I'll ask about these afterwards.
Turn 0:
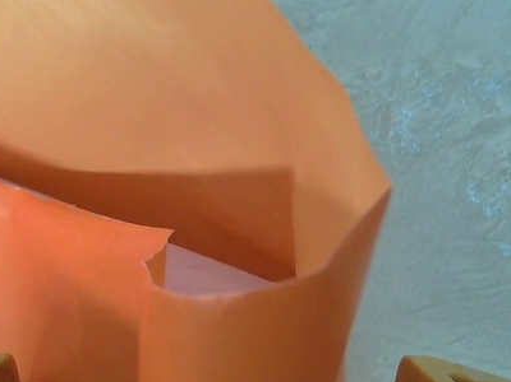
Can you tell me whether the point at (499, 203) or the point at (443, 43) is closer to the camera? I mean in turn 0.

point at (499, 203)

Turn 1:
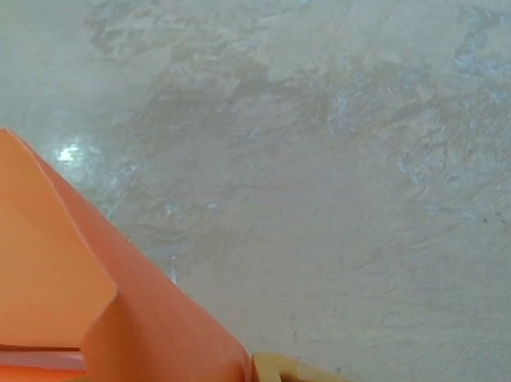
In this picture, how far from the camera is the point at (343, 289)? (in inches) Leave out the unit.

9.8

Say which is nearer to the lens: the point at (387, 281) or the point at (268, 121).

point at (387, 281)

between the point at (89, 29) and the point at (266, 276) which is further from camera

point at (89, 29)

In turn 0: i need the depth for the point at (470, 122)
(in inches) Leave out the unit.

10.3

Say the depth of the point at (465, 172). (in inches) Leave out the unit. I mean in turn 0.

9.8

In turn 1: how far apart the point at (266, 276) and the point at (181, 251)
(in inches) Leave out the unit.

2.0

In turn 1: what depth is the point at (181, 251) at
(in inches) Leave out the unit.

10.8

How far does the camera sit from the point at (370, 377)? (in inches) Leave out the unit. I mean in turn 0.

8.7

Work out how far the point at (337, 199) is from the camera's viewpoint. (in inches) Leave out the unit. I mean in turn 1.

10.8

